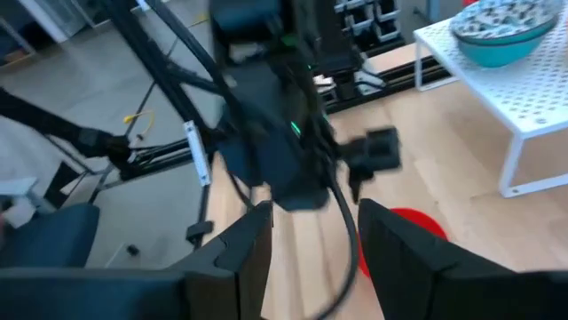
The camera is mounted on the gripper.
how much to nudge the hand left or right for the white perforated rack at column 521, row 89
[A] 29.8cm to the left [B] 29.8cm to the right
B
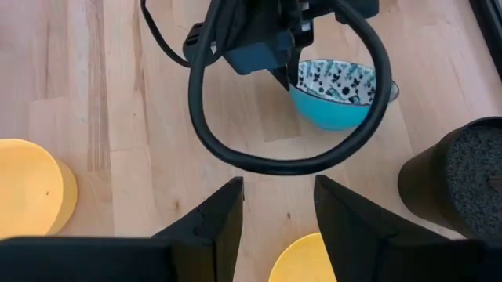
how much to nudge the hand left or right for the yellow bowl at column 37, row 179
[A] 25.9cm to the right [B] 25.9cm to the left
B
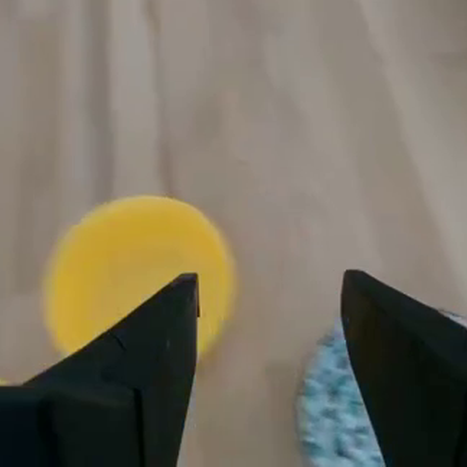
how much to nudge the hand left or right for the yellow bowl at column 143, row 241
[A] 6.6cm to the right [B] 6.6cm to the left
B
